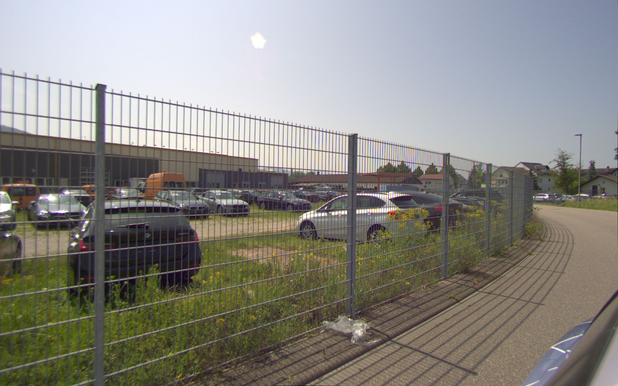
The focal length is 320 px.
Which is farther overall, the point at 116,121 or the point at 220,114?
the point at 220,114

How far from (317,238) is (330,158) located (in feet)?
23.5

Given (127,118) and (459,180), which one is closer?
(127,118)

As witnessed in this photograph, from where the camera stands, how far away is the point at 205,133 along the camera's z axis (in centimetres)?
250

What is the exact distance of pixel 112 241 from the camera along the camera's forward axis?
13.9 feet

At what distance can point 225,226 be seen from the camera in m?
14.5

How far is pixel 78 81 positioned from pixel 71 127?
0.94 feet

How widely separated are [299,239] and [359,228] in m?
1.92

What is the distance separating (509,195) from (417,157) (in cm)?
545

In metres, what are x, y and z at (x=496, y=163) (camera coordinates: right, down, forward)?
(4.43, -0.58, 7.39)

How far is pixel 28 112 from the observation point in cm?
182

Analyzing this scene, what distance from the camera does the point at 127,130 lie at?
2.15 meters

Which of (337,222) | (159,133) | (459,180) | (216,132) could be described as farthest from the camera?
(337,222)

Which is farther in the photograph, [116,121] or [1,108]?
[116,121]

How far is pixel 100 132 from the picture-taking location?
2030 millimetres

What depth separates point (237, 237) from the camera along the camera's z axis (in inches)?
424

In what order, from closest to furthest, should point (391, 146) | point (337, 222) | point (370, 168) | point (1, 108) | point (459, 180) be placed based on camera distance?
point (1, 108) → point (370, 168) → point (391, 146) → point (459, 180) → point (337, 222)

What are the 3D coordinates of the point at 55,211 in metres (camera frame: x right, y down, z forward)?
(-1.50, 0.13, 1.92)

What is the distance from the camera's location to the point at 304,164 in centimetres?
309

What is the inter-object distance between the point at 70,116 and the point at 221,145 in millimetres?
976

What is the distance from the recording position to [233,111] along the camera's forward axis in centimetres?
262

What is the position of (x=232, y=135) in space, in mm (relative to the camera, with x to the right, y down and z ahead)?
(-594, -423, 2629)

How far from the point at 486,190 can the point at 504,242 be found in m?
2.20
